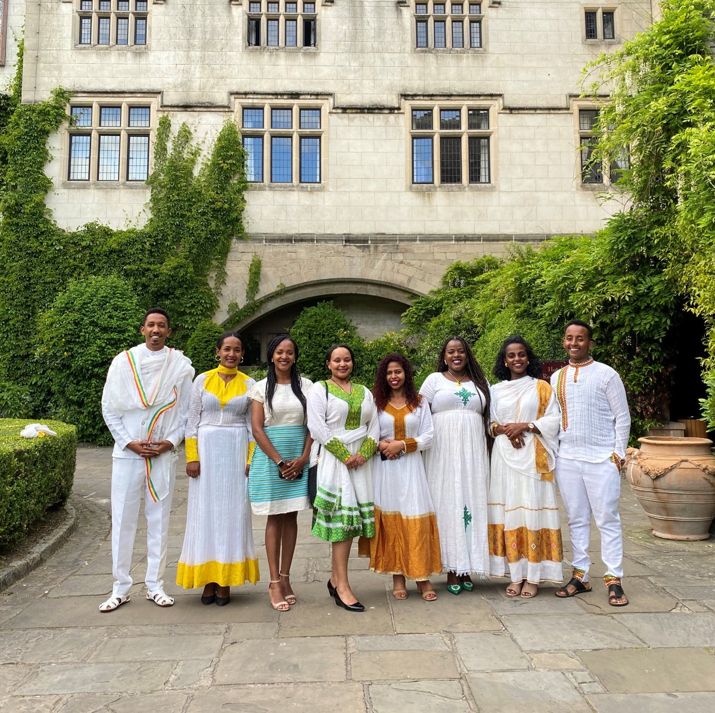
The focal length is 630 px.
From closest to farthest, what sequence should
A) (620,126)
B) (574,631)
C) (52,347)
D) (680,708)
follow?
(680,708) → (574,631) → (620,126) → (52,347)

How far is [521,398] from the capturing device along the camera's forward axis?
4.44 m

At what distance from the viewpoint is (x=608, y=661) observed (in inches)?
129

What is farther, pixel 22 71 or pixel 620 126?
pixel 22 71

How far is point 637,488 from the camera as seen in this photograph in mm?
6027

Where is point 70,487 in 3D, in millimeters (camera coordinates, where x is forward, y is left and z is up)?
(7191, 3257, -1488)

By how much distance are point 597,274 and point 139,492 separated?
6812 millimetres

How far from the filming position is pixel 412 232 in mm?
14914

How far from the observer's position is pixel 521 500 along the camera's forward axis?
14.3 ft

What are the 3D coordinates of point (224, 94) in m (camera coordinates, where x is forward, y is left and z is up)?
(14.81, 3.09, 6.11)

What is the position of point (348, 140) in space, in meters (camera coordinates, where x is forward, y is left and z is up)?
(14.92, 0.22, 5.06)

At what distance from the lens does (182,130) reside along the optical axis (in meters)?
14.7

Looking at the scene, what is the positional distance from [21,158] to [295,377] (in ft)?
43.4

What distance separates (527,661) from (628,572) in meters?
2.09

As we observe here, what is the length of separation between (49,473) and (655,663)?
546 cm

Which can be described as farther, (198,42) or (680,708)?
(198,42)

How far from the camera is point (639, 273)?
27.5ft

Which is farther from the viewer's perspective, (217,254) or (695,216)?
(217,254)

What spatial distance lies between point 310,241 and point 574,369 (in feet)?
35.7

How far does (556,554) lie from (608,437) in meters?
0.88

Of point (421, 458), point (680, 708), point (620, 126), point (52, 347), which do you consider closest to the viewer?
point (680, 708)

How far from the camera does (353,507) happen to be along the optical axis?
13.5 feet

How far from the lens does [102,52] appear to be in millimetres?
14898
